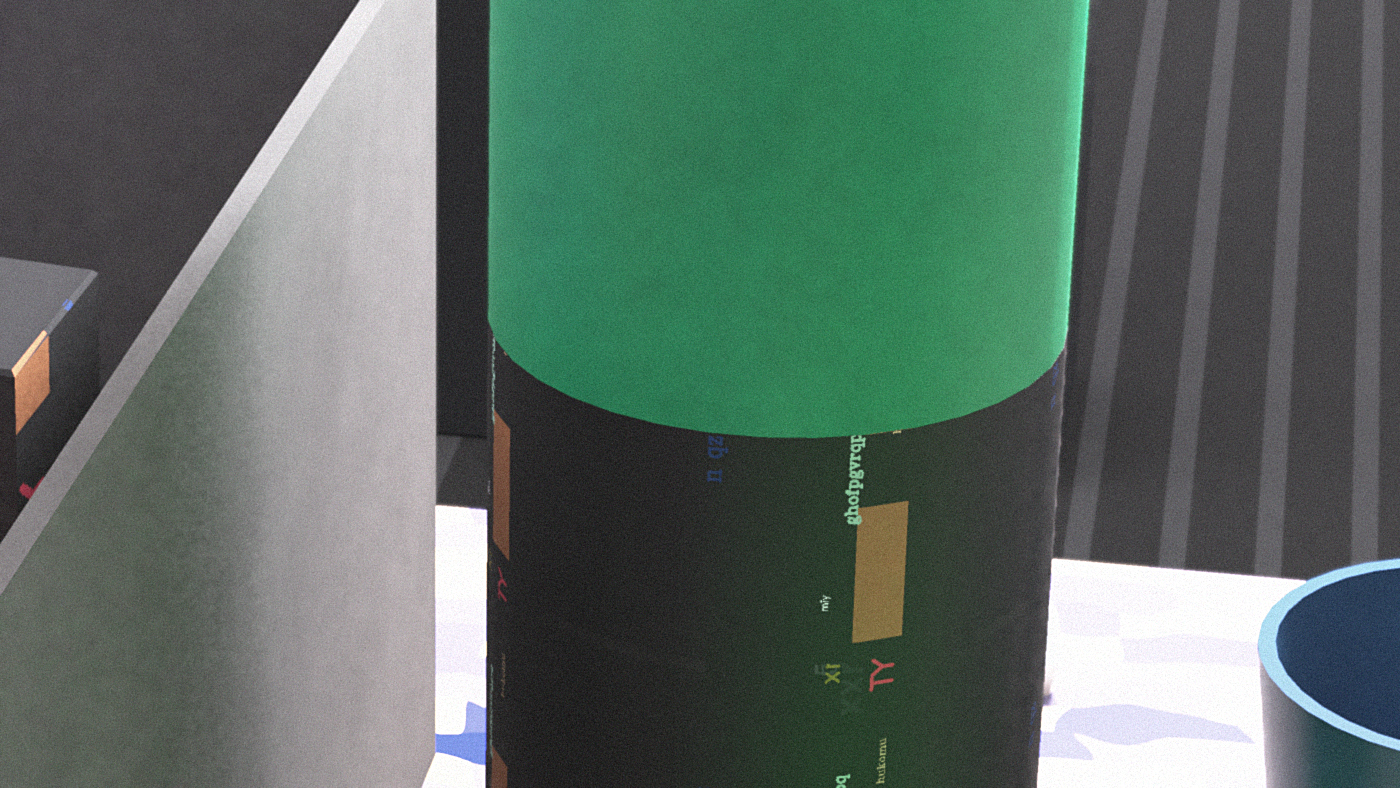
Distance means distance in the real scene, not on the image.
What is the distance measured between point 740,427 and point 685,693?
0.045 metres

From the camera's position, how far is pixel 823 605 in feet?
2.120

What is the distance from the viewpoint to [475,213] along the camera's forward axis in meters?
2.730

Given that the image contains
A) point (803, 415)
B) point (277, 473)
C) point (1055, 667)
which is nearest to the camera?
point (803, 415)

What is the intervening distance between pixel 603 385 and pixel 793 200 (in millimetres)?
43

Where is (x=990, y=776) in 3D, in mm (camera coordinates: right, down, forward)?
(44, 58, 676)

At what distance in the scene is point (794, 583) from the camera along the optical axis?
0.644 m

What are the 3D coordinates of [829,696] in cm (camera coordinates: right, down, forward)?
(1.9, 4.5, 65.3)

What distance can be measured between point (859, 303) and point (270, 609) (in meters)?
0.129

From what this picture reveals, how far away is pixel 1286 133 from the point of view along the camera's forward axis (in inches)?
130.36

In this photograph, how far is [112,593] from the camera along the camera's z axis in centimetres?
60.7

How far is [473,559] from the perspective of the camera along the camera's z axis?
3.074ft

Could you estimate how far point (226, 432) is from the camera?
0.665 meters

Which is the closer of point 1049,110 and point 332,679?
point 1049,110

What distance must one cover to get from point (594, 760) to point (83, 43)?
0.677 feet

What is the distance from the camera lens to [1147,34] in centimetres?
349.8

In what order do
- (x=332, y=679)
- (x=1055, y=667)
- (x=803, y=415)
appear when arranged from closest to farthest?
(x=803, y=415) → (x=332, y=679) → (x=1055, y=667)

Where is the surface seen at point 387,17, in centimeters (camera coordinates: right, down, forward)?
(-5.3, -6.4, 75.5)

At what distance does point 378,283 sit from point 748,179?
0.162 meters

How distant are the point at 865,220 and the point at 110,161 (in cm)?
23.4

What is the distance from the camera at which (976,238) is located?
0.631 m

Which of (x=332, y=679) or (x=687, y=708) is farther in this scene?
(x=332, y=679)
